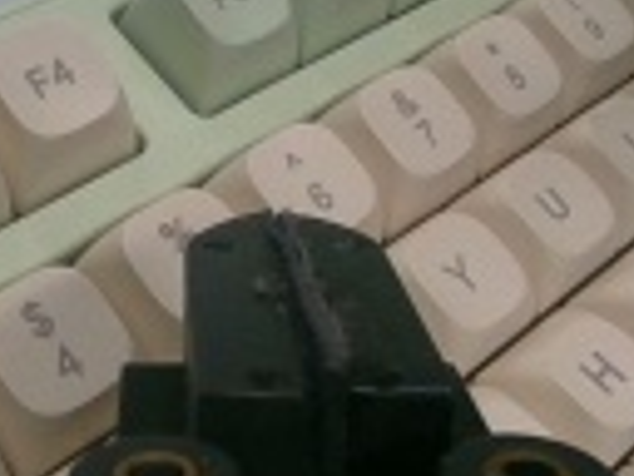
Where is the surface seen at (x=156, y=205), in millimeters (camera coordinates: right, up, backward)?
(-18, 4, -119)

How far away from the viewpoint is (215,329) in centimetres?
8.2

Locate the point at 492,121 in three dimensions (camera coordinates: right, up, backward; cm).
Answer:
(2.2, 1.5, -14.7)

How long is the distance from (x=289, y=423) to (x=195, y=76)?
72 mm

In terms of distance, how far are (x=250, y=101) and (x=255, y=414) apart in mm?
74

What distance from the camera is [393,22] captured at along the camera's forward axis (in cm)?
15.8

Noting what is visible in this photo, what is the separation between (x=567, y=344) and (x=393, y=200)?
0.03m

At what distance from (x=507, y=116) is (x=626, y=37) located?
28mm

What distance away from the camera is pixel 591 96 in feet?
0.53

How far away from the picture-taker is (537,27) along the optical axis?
15.8 cm

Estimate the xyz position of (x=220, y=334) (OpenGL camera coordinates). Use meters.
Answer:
(-0.008, -0.007, -0.082)

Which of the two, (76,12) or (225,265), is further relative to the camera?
(76,12)

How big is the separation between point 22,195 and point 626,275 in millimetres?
76

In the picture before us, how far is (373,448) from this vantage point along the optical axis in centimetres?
7.5

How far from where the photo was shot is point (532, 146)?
6.04 inches

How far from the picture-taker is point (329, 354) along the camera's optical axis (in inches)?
3.07

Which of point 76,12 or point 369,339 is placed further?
point 76,12

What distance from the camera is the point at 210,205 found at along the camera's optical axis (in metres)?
0.12

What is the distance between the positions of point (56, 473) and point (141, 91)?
0.177 feet

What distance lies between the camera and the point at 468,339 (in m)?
0.13
